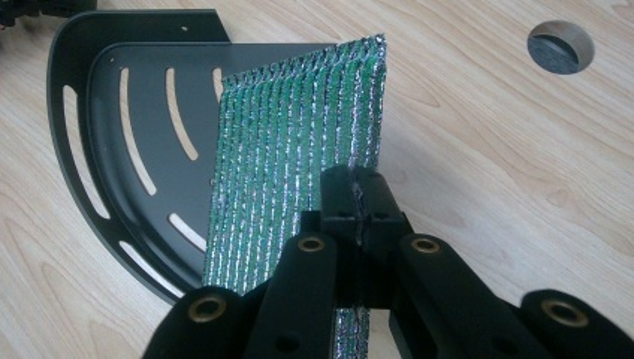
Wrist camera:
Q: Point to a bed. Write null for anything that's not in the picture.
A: null
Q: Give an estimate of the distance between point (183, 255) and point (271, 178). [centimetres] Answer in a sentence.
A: Point (271, 178) lies at a distance from point (183, 255) of about 12.7 cm.
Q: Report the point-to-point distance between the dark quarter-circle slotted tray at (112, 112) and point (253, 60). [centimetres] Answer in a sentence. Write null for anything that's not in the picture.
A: The dark quarter-circle slotted tray at (112, 112) and point (253, 60) are 12.3 cm apart.
